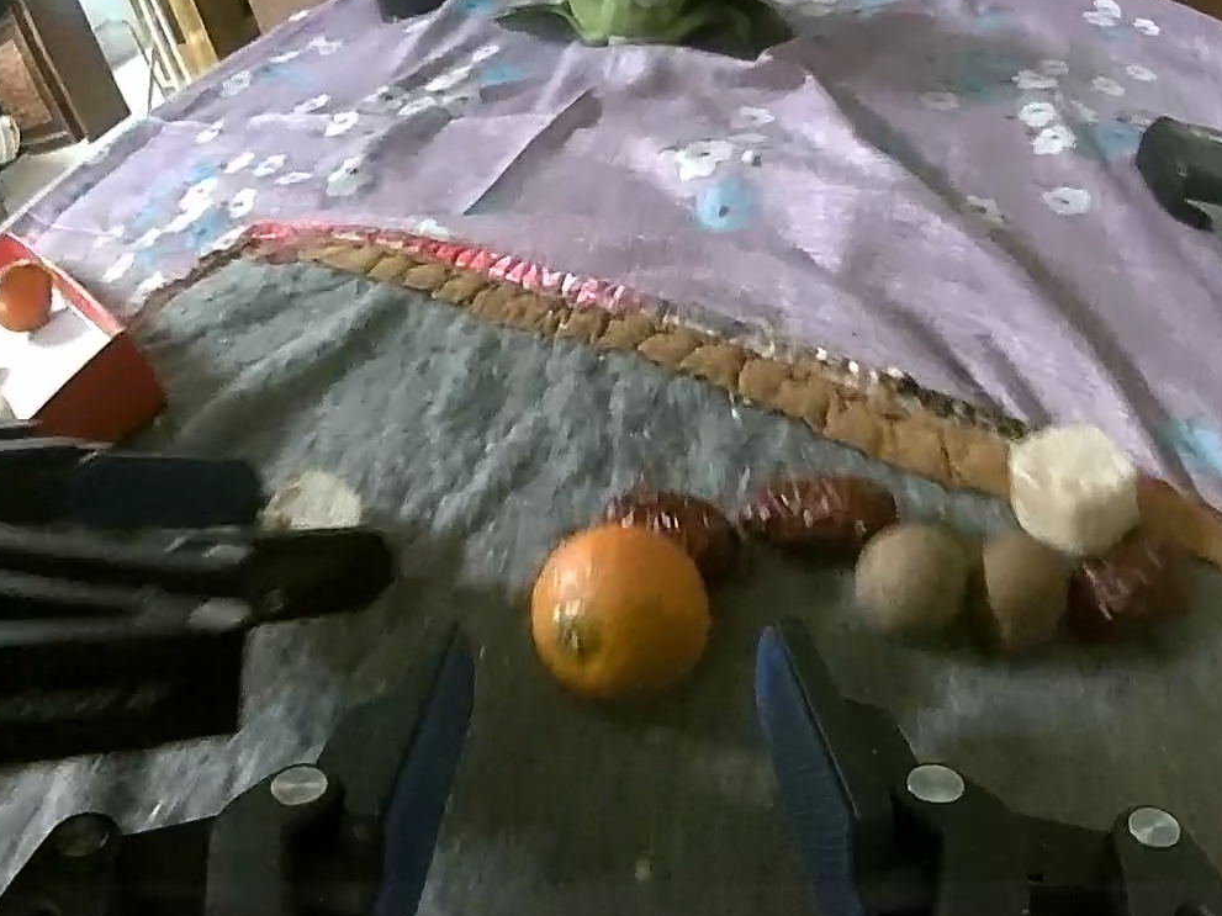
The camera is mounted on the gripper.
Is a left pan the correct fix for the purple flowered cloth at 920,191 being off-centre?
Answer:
no
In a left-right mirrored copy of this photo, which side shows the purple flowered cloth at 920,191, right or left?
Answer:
left
